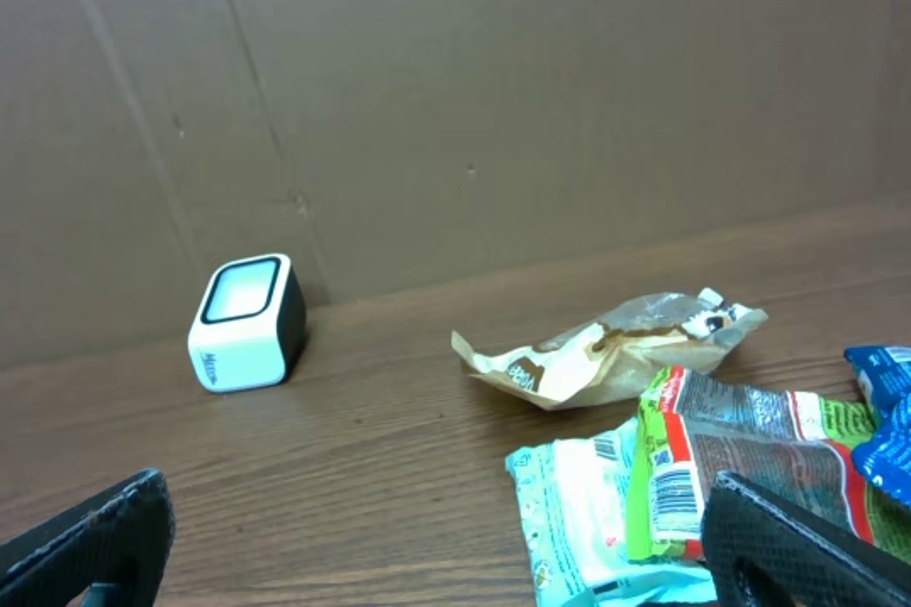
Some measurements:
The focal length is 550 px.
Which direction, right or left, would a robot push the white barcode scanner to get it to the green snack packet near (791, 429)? right
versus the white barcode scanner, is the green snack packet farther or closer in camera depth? closer
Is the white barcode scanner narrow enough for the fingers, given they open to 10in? yes
